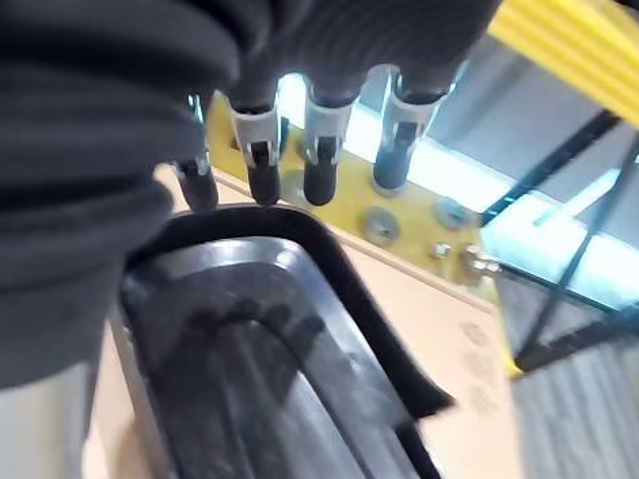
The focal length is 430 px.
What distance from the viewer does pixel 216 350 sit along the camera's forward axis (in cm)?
21.7

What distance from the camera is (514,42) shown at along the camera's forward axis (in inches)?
15.64

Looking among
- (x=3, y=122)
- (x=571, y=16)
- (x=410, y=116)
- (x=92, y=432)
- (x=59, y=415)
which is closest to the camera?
(x=3, y=122)

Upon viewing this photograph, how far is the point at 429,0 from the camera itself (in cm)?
8.2

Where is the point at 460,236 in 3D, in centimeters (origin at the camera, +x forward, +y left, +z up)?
(78.6, -24.6, 0.4)

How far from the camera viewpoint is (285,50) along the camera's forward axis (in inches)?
3.68

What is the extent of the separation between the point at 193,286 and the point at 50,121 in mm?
192

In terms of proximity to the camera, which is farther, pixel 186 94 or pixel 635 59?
pixel 635 59

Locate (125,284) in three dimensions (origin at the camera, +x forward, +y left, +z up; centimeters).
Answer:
(21.5, 10.2, -2.3)

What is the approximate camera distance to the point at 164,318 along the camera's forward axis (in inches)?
8.48

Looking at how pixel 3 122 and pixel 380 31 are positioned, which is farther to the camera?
pixel 380 31

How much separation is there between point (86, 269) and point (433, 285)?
33.8 centimetres

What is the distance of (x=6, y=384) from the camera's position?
0.193ft

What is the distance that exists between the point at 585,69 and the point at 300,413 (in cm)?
39.5

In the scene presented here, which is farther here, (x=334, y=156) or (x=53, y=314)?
(x=334, y=156)

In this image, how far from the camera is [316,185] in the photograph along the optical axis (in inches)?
7.06

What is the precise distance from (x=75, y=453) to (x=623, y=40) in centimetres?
49.7

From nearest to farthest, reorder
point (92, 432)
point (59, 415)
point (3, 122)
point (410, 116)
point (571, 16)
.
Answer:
point (3, 122) → point (59, 415) → point (410, 116) → point (92, 432) → point (571, 16)

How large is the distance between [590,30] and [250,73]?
401 millimetres

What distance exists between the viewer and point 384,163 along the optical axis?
16.0 cm

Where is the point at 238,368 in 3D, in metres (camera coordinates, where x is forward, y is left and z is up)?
(0.215, 0.042, -0.067)

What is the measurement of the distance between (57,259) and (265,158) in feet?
0.355

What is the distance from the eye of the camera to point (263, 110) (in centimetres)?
12.9
